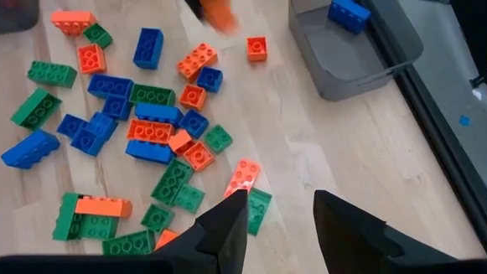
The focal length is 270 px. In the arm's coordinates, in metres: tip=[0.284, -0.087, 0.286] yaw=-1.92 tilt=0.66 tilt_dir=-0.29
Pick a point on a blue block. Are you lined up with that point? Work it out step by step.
Blue block: pixel (40, 143)
Going straight down, the gripper lands at: (276, 225)
Gap right in the image ≈ -0.345 m
Gap up in the image ≈ 0.115 m
Image right, in the arm's axes = (cos(yaw), sin(yaw)) = (cos(-1.92), sin(-1.92)) = (-0.342, -0.940)
Image up, in the arm's axes = (-sin(yaw), cos(yaw)) = (0.940, -0.342)
Move = gap right * image right + gap up * image up = -0.345 * (-0.342, -0.940) + 0.115 * (0.940, -0.342) = (0.226, 0.285) m
Goal = tip + move = (0.284, -0.087) + (0.226, 0.285) = (0.510, 0.198) m
Distance to move = sqrt(0.226^2 + 0.285^2) = 0.364 m
Lined up (within 0.02 m)? 0.364 >= 0.02, so no
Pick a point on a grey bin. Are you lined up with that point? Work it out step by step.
Grey bin: pixel (353, 62)
Going straight down, the gripper lands at: (276, 225)
Gap right in the image ≈ 0.134 m
Gap up in the image ≈ 0.265 m
Image right, in the arm's axes = (cos(yaw), sin(yaw)) = (cos(-1.92), sin(-1.92)) = (-0.342, -0.940)
Image up, in the arm's axes = (-sin(yaw), cos(yaw)) = (0.940, -0.342)
Move = gap right * image right + gap up * image up = 0.134 * (-0.342, -0.940) + 0.265 * (0.940, -0.342) = (0.203, -0.217) m
Goal = tip + move = (0.284, -0.087) + (0.203, -0.217) = (0.487, -0.304) m
Distance to move = sqrt(0.203^2 + (-0.217)^2) = 0.297 m
Lined up (within 0.02 m)? 0.297 >= 0.02, so no
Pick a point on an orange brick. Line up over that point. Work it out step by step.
Orange brick: pixel (92, 205)
Going straight down, the gripper lands at: (276, 225)
Gap right in the image ≈ -0.253 m
Gap up in the image ≈ 0.025 m
Image right, in the arm's axes = (cos(yaw), sin(yaw)) = (cos(-1.92), sin(-1.92)) = (-0.342, -0.940)
Image up, in the arm's axes = (-sin(yaw), cos(yaw)) = (0.940, -0.342)
Move = gap right * image right + gap up * image up = -0.253 * (-0.342, -0.940) + 0.025 * (0.940, -0.342) = (0.110, 0.229) m
Goal = tip + move = (0.284, -0.087) + (0.110, 0.229) = (0.394, 0.142) m
Distance to move = sqrt(0.110^2 + 0.229^2) = 0.254 m
Lined up before moving (within 0.02 m)? 0.254 >= 0.02, so no
